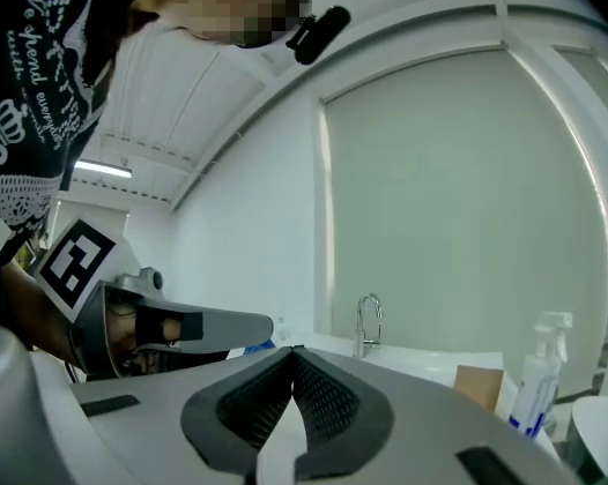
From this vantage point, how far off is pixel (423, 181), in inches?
30.5 inches
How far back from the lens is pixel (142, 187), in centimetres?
223.1 centimetres
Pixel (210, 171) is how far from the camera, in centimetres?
198.8 centimetres
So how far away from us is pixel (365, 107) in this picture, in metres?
1.029 metres
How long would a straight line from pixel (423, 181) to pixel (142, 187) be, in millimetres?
3643 millimetres
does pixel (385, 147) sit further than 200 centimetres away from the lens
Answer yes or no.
no
